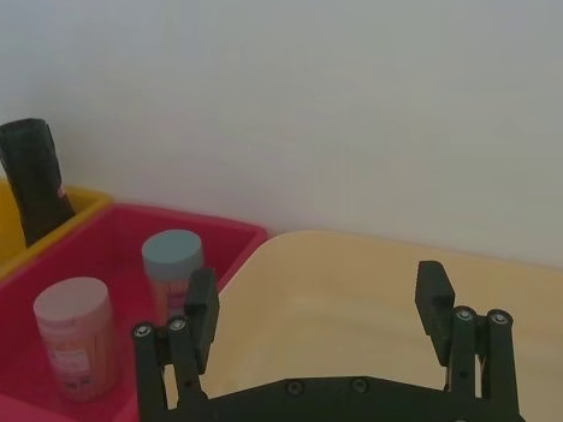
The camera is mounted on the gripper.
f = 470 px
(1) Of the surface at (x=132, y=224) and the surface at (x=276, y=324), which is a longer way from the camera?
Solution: The surface at (x=132, y=224)
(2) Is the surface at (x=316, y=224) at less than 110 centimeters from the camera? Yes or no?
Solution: Yes
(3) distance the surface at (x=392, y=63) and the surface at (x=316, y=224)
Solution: 16.2 centimeters
